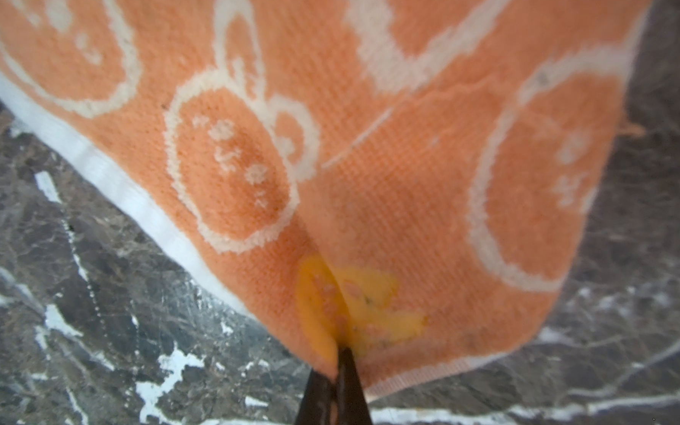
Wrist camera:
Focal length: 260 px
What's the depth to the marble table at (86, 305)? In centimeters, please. 10.2 cm
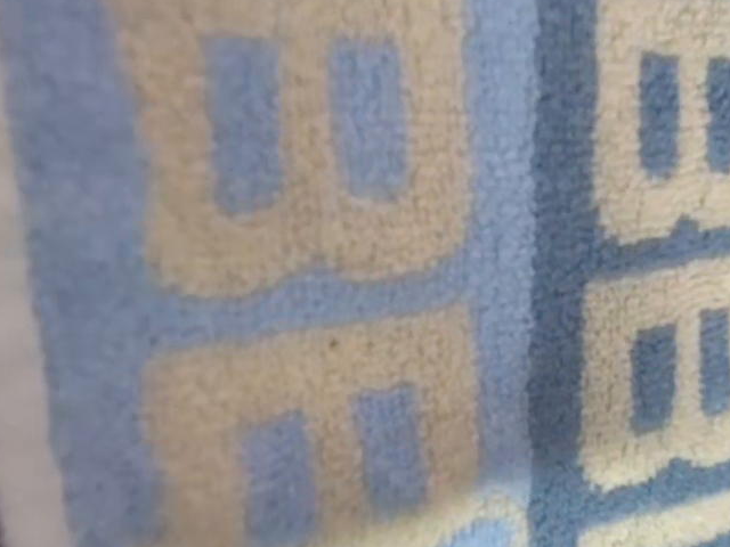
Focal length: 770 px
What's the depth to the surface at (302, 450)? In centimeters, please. 9.5 cm
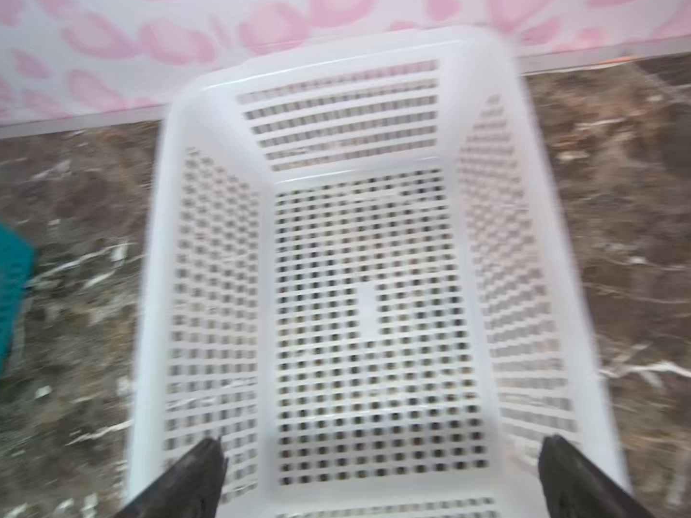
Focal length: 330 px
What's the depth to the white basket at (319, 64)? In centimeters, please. 26.0 cm
